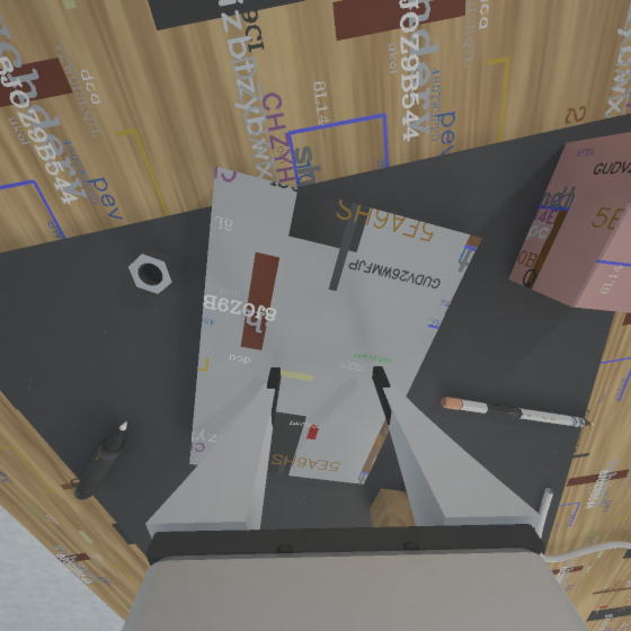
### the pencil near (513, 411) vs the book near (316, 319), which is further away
The pencil is further.

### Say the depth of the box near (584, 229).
12.7 cm.

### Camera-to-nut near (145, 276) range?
The nut near (145, 276) sits about 15.3 cm away.

